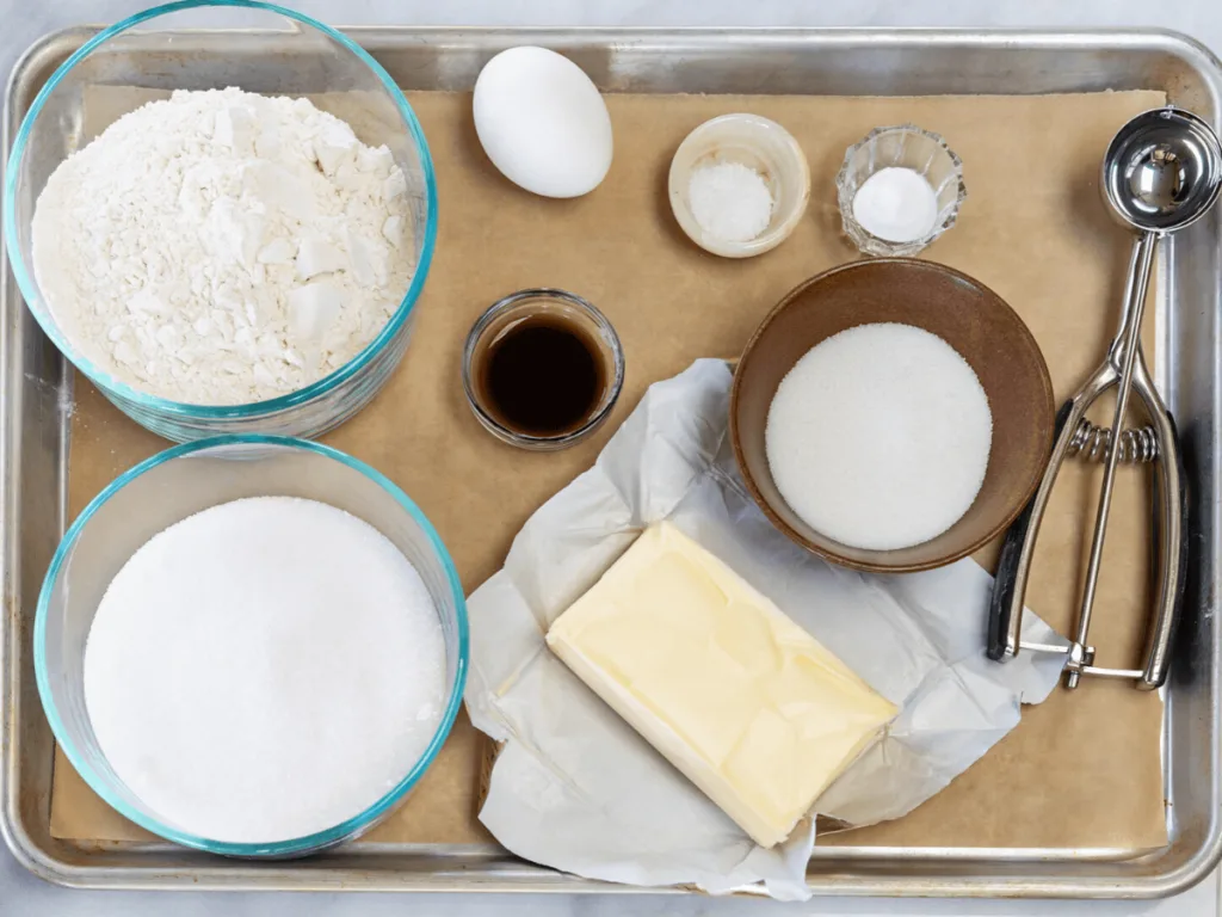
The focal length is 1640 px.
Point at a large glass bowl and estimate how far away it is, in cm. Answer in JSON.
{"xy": [177, 502], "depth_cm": 59.8}
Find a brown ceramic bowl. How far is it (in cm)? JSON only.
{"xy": [937, 317], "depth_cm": 59.6}
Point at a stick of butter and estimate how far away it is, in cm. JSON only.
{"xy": [718, 681], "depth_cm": 59.0}
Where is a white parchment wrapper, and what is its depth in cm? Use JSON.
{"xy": [852, 614], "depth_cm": 61.0}
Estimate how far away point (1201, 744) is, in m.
0.61
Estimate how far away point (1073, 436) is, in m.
0.61
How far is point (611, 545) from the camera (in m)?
0.61
